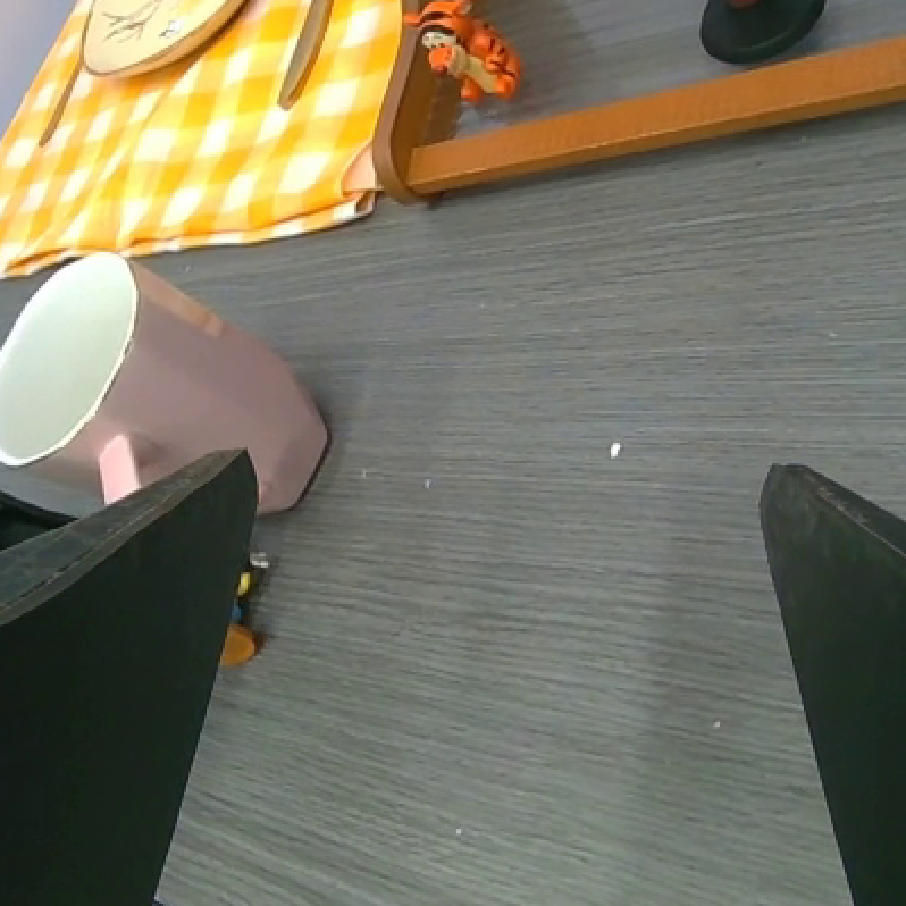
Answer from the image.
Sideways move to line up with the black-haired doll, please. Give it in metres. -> Right: 0.092 metres.
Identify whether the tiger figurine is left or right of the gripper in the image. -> Left.
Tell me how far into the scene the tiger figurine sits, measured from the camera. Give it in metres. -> 0.365 metres.
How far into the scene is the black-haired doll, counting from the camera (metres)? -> 0.323 metres.
